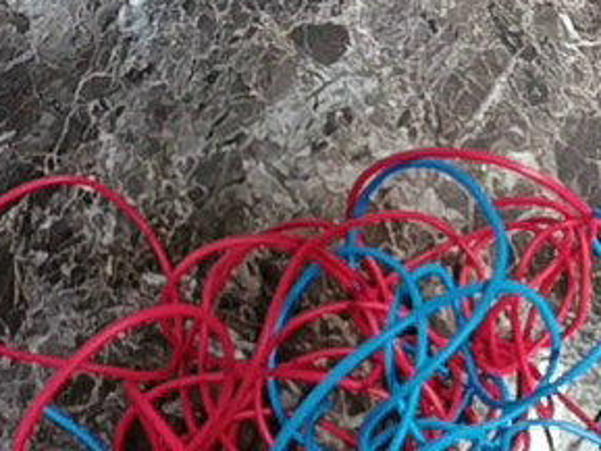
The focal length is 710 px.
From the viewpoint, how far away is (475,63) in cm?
20.8

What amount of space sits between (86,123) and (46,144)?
1.2 cm

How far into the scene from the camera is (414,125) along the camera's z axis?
19.5 centimetres

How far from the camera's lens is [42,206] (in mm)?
170

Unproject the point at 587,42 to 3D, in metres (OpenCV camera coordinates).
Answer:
(0.096, -0.060, 0.220)

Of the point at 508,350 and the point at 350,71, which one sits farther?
the point at 350,71

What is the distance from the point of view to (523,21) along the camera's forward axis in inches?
8.61

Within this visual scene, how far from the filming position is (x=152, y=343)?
0.529ft

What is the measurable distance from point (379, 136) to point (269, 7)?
52 mm

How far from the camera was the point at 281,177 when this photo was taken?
18.3 cm

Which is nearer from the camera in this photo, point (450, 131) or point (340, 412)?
point (340, 412)

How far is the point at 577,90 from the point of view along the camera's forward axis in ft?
0.69

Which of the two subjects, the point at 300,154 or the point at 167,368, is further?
the point at 300,154

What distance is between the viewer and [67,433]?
150 millimetres

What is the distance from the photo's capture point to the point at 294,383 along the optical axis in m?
0.16

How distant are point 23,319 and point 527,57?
0.16 m

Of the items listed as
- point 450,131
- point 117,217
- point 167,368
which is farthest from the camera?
point 450,131

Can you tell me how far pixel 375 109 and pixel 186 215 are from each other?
0.06 m

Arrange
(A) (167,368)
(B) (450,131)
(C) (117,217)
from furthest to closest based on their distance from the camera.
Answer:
1. (B) (450,131)
2. (C) (117,217)
3. (A) (167,368)

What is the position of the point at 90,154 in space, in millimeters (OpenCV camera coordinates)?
(-54, -18, 177)

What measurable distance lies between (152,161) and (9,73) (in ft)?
0.16

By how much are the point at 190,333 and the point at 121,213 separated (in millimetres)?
36

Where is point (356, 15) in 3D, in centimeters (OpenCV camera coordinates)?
(1.7, -6.3, 20.8)
